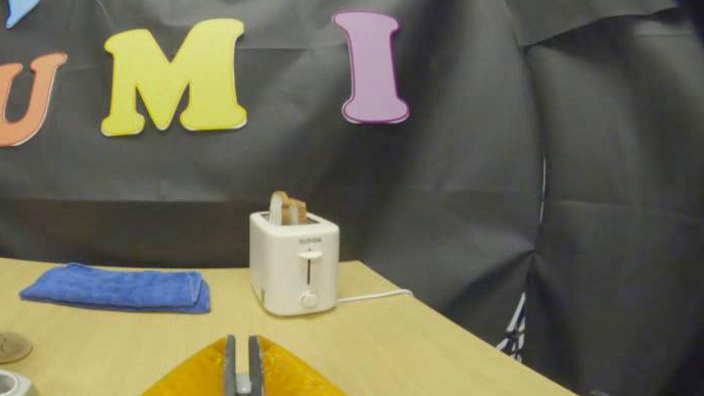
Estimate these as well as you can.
dist the toaster at (294, 262) to the blue cloth at (116, 289): 34.2 cm.
the toaster at (294, 262) z-depth: 48.8 cm.
depth of the blue cloth at (116, 289): 46.5 cm.
the spot at pixel (361, 128) camera range: 71.2 cm.
farthest of the spot at pixel (469, 106) and the coaster at (2, 347): The spot at pixel (469, 106).
the spot at pixel (29, 208) camera range: 53.4 cm.
